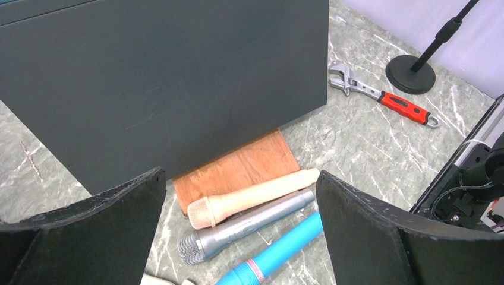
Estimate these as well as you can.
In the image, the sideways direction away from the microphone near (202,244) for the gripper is right.
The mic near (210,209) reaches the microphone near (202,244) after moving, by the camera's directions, 1.1 cm to the left, 5.0 cm down and 1.1 cm back.
